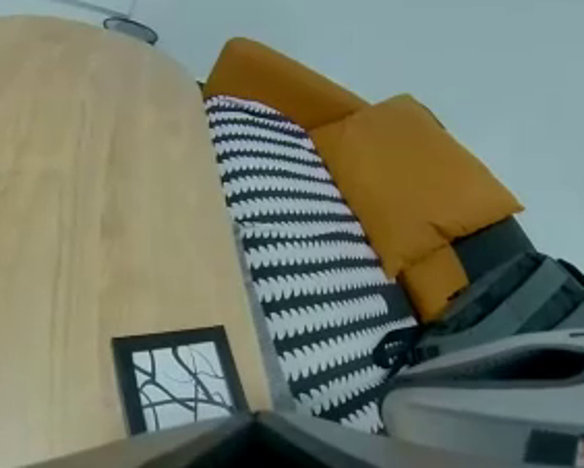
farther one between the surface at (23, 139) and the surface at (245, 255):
The surface at (245, 255).
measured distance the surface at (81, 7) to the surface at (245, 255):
120.4cm.
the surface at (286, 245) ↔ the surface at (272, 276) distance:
7.0cm.
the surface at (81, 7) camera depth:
88.4cm.
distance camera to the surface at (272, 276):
49.2cm.
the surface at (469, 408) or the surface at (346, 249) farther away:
The surface at (346, 249).
